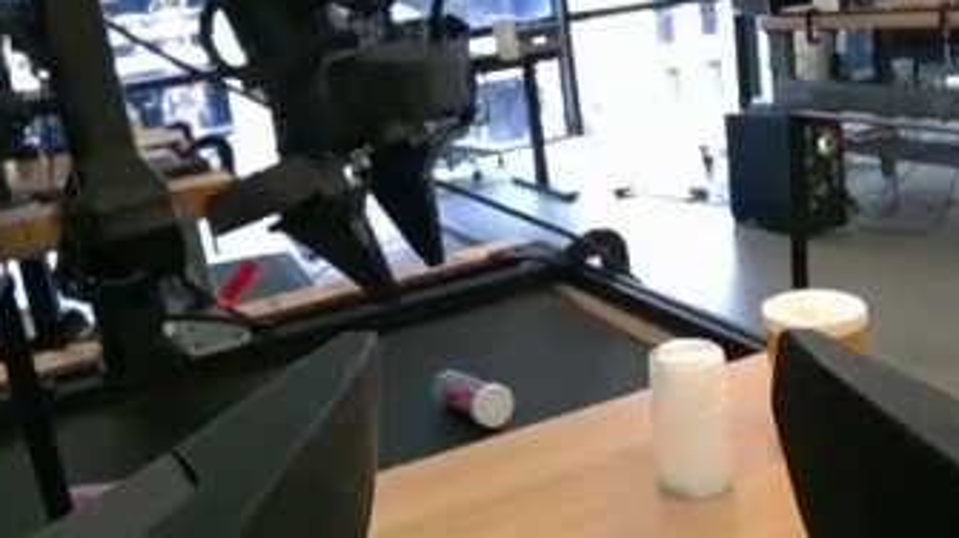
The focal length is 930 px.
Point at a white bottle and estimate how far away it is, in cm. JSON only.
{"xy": [691, 410], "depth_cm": 42.5}
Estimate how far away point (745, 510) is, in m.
0.41
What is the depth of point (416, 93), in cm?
47.2
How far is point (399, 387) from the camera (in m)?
0.74
